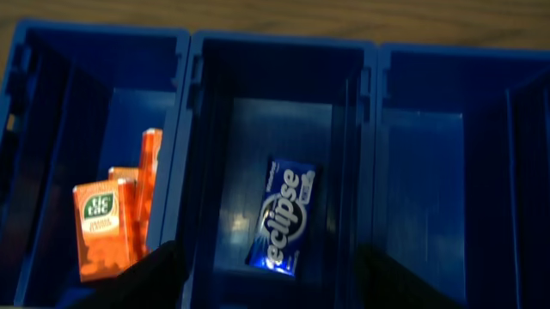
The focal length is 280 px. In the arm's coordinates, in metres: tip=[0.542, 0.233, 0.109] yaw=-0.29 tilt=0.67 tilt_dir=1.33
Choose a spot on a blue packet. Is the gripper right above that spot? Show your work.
Blue packet: at (273, 254)
Where the gripper would land: (280, 226)
Gap right in the image ~ -0.004 m
Gap up in the image ~ -0.018 m
Image right, in the arm's axes = (cos(yaw), sin(yaw)) = (cos(-0.29), sin(-0.29)) = (0.958, -0.286)
Image up, in the arm's axes = (-sin(yaw), cos(yaw)) = (0.286, 0.958)
Move = gap right * image right + gap up * image up = -0.004 * (0.958, -0.286) + (-0.018) * (0.286, 0.958) = (-0.009, -0.016) m
Target = tip + move = (0.542, 0.233) + (-0.009, -0.016) = (0.533, 0.217) m
Length of the move = sqrt((-0.009)**2 + (-0.016)**2) = 0.018 m
Lined up (within 0.02 m)? 0.018 < 0.02, so yes
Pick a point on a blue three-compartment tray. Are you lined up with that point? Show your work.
Blue three-compartment tray: at (417, 119)
Where the gripper would land: (280, 226)
Gap right in the image ~ 0.104 m
Gap up in the image ~ 0.081 m
Image right, in the arm's axes = (cos(yaw), sin(yaw)) = (cos(-0.29), sin(-0.29)) = (0.958, -0.286)
Image up, in the arm's axes = (-sin(yaw), cos(yaw)) = (0.286, 0.958)
Move = gap right * image right + gap up * image up = 0.104 * (0.958, -0.286) + 0.081 * (0.286, 0.958) = (0.123, 0.048) m
Target = tip + move = (0.542, 0.233) + (0.123, 0.048) = (0.665, 0.281) m
Length of the move = sqrt(0.123**2 + 0.048**2) = 0.132 m
Lined up (within 0.02 m)? 0.132 >= 0.02, so no
